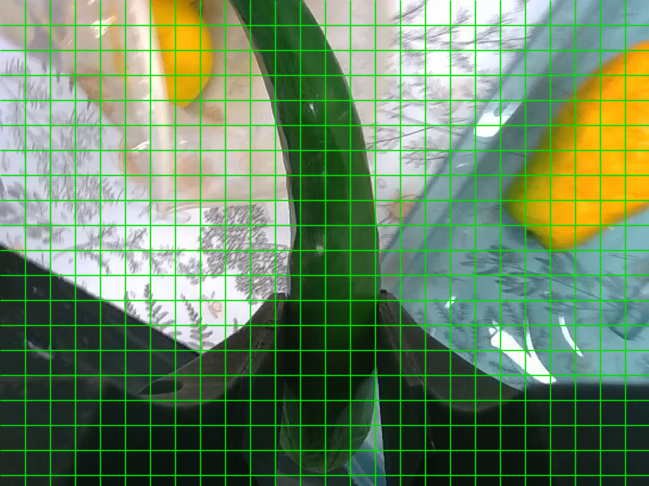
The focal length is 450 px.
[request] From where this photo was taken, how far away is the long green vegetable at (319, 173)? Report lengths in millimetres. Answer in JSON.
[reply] {"value_mm": 117}
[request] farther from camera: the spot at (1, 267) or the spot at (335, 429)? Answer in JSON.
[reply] {"value": "spot at (1, 267)"}
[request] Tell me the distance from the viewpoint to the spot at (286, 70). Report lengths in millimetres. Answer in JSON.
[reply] {"value_mm": 113}
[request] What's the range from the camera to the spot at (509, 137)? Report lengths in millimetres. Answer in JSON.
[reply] {"value_mm": 249}
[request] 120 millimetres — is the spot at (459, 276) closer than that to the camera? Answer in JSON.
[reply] {"value": false}
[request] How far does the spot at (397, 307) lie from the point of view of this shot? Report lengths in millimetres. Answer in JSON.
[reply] {"value_mm": 129}
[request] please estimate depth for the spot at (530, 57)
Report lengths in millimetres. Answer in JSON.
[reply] {"value_mm": 241}
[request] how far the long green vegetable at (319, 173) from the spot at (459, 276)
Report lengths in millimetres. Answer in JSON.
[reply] {"value_mm": 175}
